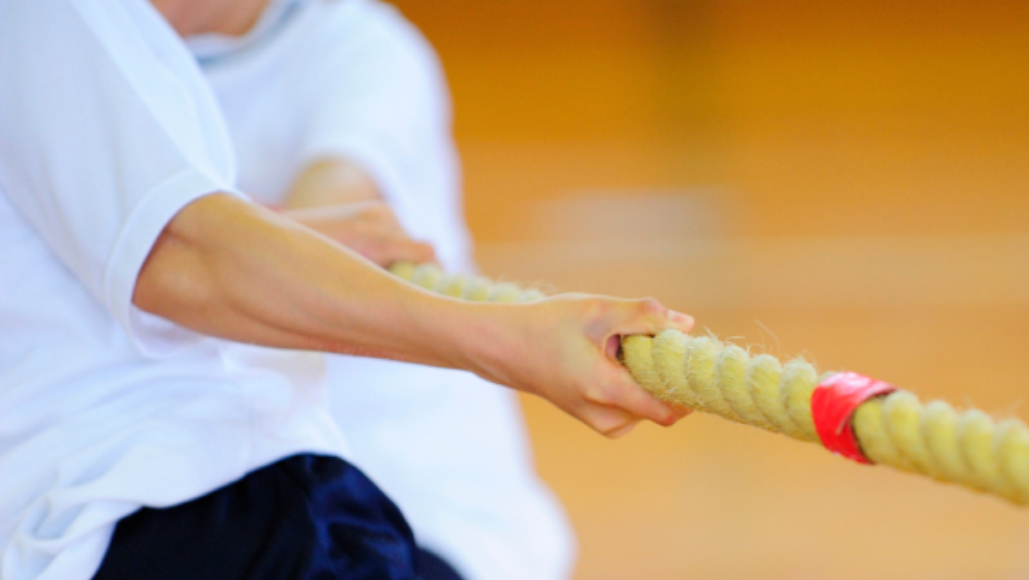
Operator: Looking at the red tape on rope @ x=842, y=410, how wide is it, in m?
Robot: 0.042 meters
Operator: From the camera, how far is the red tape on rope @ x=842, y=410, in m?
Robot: It's about 0.948 meters away.
